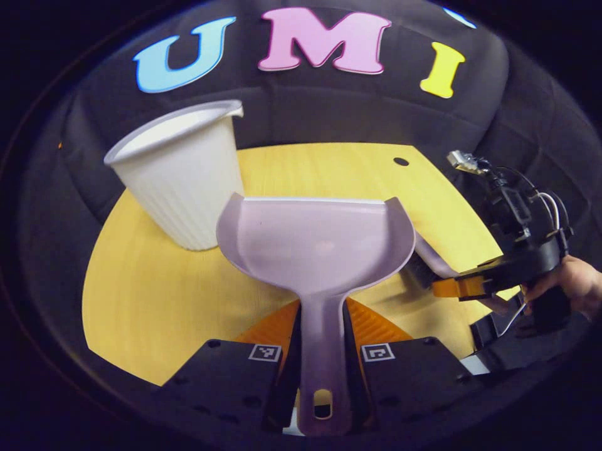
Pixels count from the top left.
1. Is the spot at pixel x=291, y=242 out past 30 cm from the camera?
no
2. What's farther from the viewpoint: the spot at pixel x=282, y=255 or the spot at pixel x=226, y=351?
the spot at pixel x=282, y=255
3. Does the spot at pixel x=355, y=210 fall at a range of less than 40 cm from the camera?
yes
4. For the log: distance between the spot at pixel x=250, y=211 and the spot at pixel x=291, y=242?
5.5 cm
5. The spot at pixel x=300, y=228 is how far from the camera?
18.5 cm
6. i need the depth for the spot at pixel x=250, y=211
19.3 cm
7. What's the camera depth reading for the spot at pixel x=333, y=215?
19.1 cm
